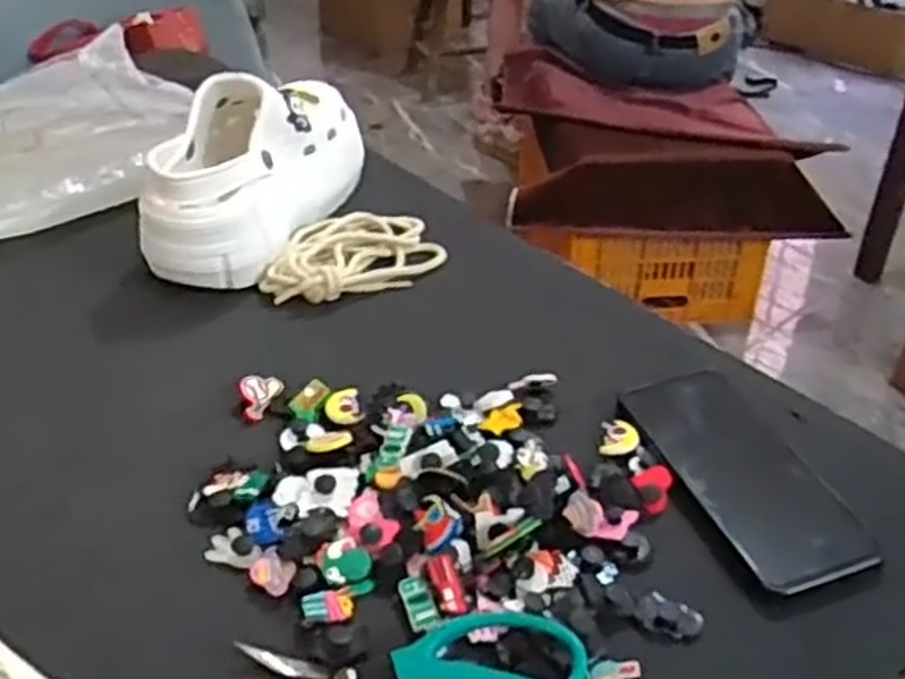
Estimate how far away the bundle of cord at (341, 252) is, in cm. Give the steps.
Opposite edges: (257, 284), (445, 248)
True span across the view ≈ 14.6 cm
Span in the image = sqrt((445 - 257)^2 + (284 - 248)^2) = 191 px
Focal length ≈ 910 px
Depth = focal length * true span / span in the image = 910 * 14.6 / 191 = 69.6 cm
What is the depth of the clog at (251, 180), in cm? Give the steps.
Opposite edges: (143, 180), (359, 180)
True span across the view ≈ 16.9 cm
Span in the image = 359 - 143 = 216 px
Depth = focal length * true span / span in the image = 910 * 16.9 / 216 = 71.2 cm
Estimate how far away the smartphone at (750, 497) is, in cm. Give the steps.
Opposite edges: (670, 378), (833, 580)
True span across the view ≈ 14.8 cm
Span in the image = sqrt((833 - 670)^2 + (580 - 378)^2) = 260 px
Depth = focal length * true span / span in the image = 910 * 14.8 / 260 = 51.8 cm
